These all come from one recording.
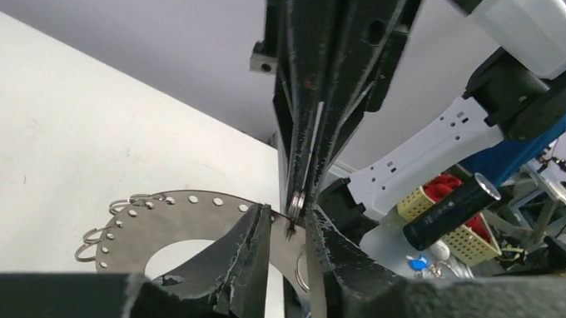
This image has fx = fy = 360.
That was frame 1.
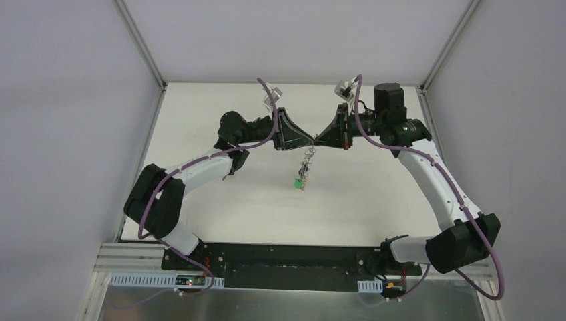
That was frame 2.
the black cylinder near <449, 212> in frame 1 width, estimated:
6.6 cm
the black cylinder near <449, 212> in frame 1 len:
20.9 cm
